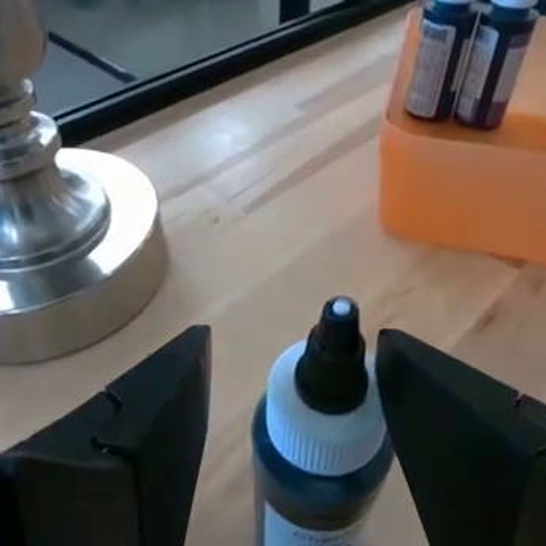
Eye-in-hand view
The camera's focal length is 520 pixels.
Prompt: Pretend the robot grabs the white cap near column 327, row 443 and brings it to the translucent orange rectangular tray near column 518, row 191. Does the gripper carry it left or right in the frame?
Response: right

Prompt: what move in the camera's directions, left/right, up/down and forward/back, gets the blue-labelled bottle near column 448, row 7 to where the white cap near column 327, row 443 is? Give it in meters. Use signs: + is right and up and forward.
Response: -0.106, -0.198, -0.213

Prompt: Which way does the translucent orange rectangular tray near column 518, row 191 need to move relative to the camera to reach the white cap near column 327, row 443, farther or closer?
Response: closer

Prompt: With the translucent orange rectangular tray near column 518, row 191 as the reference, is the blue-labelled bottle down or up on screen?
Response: up

